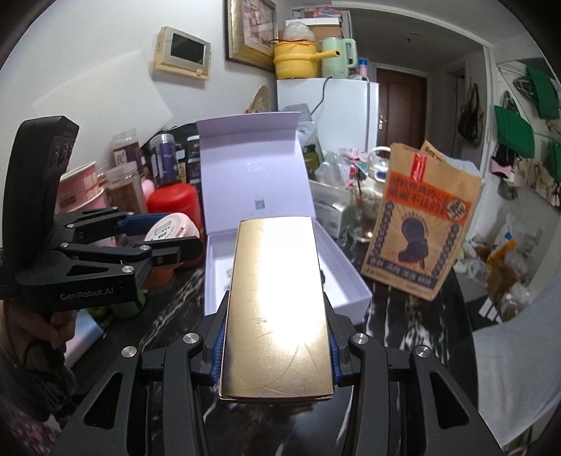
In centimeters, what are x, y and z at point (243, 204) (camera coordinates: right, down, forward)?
(-6.4, -6.9, 42.0)

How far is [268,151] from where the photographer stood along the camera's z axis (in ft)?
1.446

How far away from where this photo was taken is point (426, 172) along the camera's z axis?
0.236 meters

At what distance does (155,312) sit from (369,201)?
0.512 m

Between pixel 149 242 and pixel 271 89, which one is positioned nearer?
pixel 149 242

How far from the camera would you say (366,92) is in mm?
773

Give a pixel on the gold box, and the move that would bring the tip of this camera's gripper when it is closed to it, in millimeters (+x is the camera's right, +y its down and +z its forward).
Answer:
(277, 304), offset (-1, -7, -35)

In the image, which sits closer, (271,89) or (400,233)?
(400,233)

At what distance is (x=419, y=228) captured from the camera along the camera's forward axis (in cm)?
27.8

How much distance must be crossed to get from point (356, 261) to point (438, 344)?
23.4 centimetres

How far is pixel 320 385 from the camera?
0.067 metres

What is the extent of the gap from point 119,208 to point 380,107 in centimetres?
391.3

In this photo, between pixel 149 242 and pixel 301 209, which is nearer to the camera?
pixel 149 242

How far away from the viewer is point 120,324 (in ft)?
0.926

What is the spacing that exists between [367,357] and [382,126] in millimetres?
3970

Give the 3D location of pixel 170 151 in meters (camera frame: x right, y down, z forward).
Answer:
(-0.222, -0.185, 0.386)

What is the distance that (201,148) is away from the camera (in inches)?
16.54

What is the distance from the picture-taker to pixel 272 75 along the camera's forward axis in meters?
0.979
